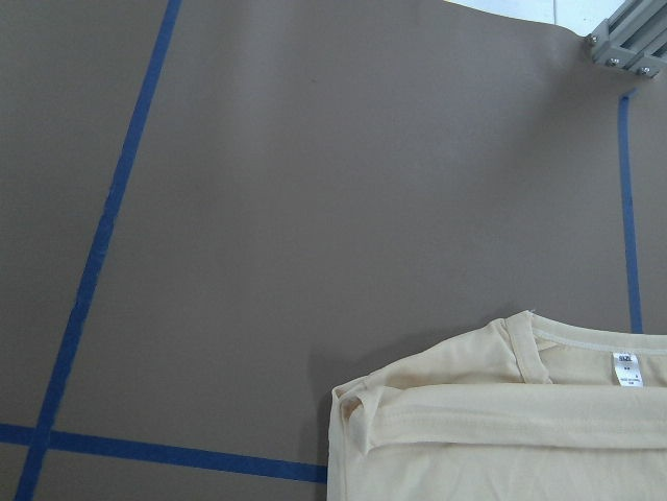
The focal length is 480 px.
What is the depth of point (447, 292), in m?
0.354
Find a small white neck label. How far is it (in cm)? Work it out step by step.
Location: (626, 364)
Edge pixels: (624, 353), (631, 386)
Apparent size = sqrt((631 - 624)**2 + (386 - 353)**2) = 34 px
Actual size ~ 2.5 cm
Distance = focal length * actual size / apparent size = 480 * 2.5 / 34 = 35.3 cm
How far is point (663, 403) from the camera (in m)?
0.358
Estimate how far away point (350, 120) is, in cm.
38.1
